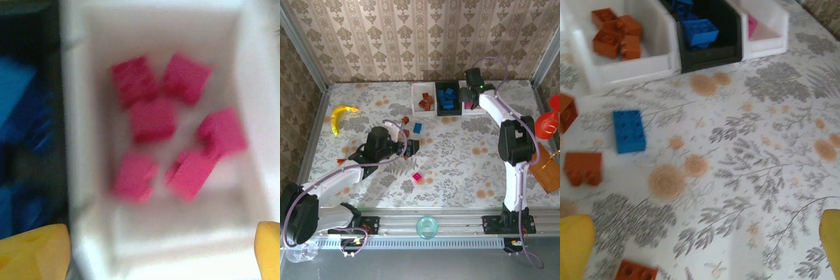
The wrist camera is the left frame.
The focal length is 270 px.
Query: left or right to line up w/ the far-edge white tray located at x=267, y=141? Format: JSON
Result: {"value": "right"}
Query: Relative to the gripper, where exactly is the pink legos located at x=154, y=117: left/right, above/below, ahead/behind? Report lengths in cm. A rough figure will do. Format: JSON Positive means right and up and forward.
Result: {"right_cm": 0, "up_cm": 0, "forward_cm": 11}
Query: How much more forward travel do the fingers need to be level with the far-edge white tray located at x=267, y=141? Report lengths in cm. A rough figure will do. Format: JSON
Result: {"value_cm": 7}
